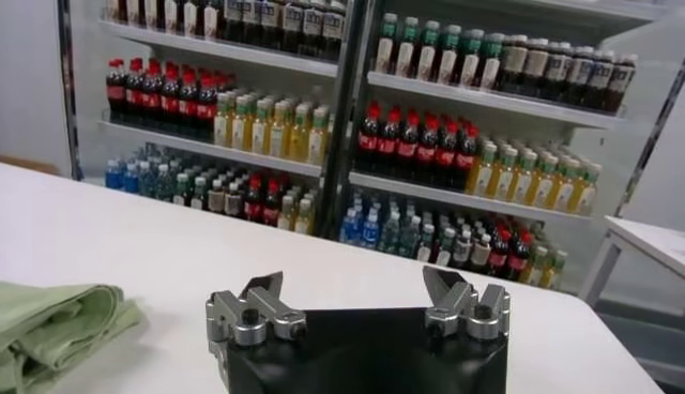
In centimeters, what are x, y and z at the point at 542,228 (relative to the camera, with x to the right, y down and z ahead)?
(86.9, 12.1, 156.9)

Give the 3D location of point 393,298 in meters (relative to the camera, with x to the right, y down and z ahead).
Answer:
(0.064, 0.133, 0.488)

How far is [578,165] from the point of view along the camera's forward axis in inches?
47.95

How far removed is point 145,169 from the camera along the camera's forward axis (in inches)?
53.73

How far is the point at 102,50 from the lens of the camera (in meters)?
1.290

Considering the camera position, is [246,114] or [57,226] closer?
[57,226]

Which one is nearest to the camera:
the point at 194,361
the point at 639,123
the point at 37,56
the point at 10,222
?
the point at 194,361

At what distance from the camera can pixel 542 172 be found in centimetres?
123.6

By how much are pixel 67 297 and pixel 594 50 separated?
57.24 inches

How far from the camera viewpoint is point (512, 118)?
147.6 centimetres

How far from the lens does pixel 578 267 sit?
1.344m

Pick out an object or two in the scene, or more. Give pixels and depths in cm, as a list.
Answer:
- shirt [54,320]: 32.4 cm

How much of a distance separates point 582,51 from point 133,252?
4.454 feet

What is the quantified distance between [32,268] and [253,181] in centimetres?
97.0

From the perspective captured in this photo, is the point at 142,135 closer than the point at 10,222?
No

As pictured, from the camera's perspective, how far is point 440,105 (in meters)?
1.458

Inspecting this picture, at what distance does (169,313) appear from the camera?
15.16 inches

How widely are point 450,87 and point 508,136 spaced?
493 mm
